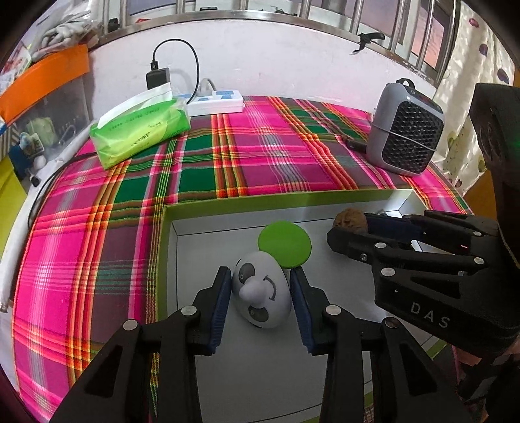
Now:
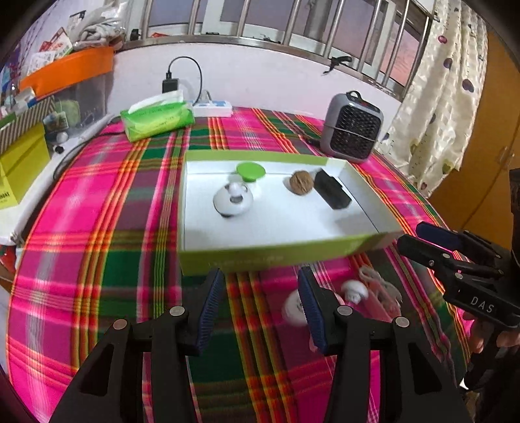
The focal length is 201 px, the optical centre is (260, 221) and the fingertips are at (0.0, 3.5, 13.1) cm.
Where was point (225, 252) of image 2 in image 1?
out of view
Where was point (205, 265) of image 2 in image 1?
out of view
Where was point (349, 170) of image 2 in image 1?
[412, 201]
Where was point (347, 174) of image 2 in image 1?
[409, 205]
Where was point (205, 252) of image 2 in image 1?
out of view
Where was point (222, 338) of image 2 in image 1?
out of view
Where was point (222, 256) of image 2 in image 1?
out of view
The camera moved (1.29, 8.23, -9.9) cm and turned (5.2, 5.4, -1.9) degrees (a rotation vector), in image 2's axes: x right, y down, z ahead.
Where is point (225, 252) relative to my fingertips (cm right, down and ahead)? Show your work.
In image 1: out of view, so can't triangulate
Estimated depth ≈ 13.7 cm
Right of the camera = (x − centre x) × depth / focal length = (225 − 260) × 13.7 / 201 = -2.4 cm
Down from the camera = (y − centre y) × depth / focal length = (252 − 221) × 13.7 / 201 = 2.1 cm
From the fingertips = (right, down, depth) − fingertips = (-2.4, 2.1, 13.7) − (0.0, 3.5, 13.1) = (-2.4, -1.4, 0.6) cm
Would closing now pinch that exact spot? maybe
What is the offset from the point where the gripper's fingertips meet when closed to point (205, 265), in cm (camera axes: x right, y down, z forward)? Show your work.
In image 1: out of view, so can't triangulate
Estimated depth ≈ 14.4 cm
Right of the camera ≈ -4.1 cm
Down from the camera ≈ 3.3 cm
From the fingertips = (right, down, depth) − fingertips = (-4.1, 3.3, 14.4) − (0.0, 3.5, 13.1) = (-4.1, -0.2, 1.3) cm
Would closing now pinch that exact spot? maybe
